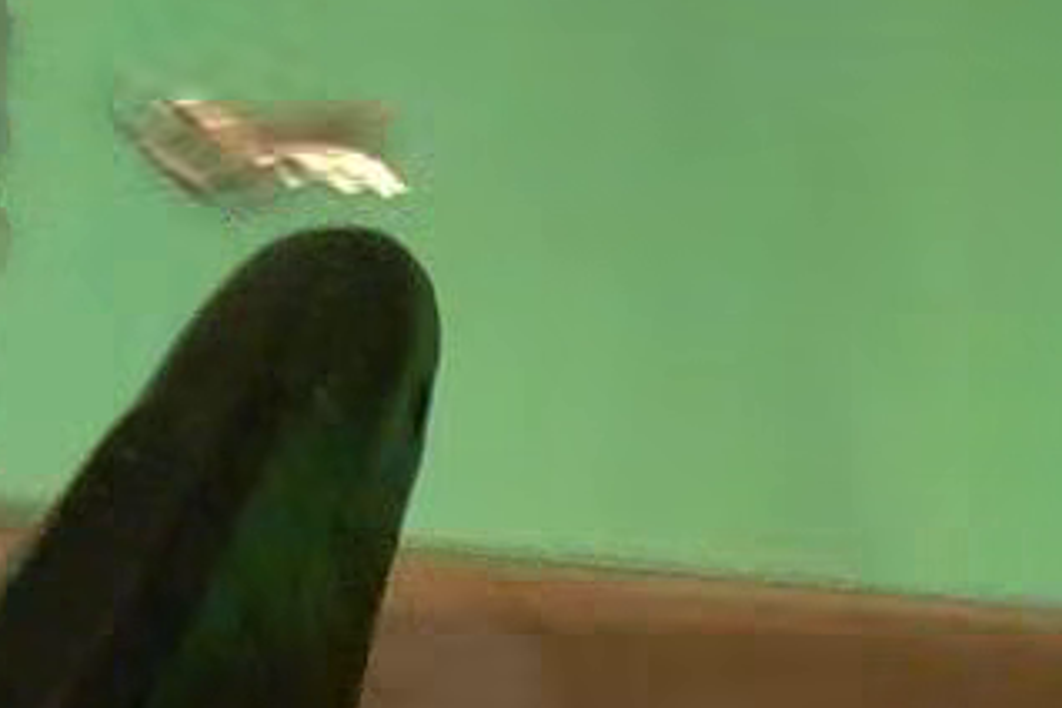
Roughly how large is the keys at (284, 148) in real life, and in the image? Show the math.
True size ≈ 5.1 cm
Edges: (138, 148), (382, 148)
Size in pixels = 382 − 138 = 244 px
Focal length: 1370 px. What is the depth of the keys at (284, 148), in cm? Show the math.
Distance = focal length × true size ÷ size in pixels = 1370 × 5.1 ÷ 244 = 28.6 cm
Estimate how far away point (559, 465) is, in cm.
25.7
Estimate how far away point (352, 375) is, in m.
0.084
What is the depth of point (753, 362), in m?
0.277
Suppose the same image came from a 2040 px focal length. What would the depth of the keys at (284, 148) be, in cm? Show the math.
Distance = focal length × true size ÷ size in pixels = 2040 × 5.1 ÷ 244 = 42.6 cm
